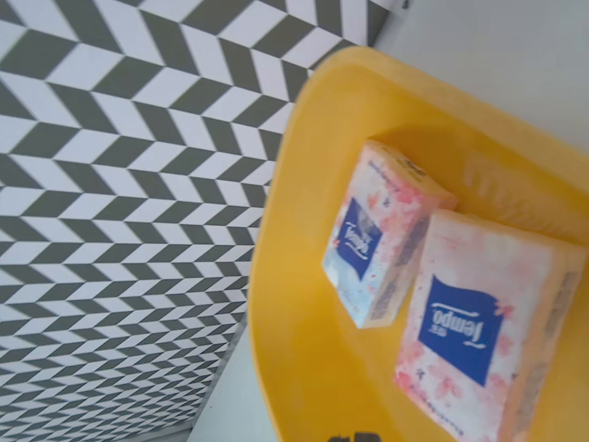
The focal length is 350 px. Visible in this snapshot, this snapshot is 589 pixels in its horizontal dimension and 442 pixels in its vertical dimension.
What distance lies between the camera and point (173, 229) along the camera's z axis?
28.4 cm

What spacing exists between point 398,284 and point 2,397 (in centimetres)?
45.3

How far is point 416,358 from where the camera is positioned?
0.436 ft

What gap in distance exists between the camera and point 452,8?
0.172 meters

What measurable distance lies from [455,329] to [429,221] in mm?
45

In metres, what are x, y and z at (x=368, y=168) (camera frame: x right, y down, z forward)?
(0.036, -0.023, 0.167)

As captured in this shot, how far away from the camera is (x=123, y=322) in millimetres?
361

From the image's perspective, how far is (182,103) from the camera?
0.211 m

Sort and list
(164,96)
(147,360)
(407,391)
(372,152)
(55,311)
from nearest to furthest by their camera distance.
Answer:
(407,391), (372,152), (164,96), (55,311), (147,360)

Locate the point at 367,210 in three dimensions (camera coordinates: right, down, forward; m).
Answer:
(0.036, -0.004, 0.166)

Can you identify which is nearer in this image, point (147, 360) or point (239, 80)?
point (239, 80)

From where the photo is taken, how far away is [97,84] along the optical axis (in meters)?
0.190

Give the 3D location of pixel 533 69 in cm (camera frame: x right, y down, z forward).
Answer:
(9.4, -5.6, 13.6)

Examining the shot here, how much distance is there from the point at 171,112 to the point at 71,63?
0.165 feet

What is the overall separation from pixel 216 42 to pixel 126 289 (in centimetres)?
22.2

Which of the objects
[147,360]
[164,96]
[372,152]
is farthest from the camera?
[147,360]

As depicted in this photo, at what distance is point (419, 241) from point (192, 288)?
0.258 meters

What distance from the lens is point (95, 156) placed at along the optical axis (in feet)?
0.718

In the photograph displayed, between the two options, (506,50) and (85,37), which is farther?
(85,37)

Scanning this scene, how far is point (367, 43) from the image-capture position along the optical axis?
0.218m

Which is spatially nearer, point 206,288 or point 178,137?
point 178,137

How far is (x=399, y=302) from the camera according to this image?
0.172 meters

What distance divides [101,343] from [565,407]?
399 millimetres
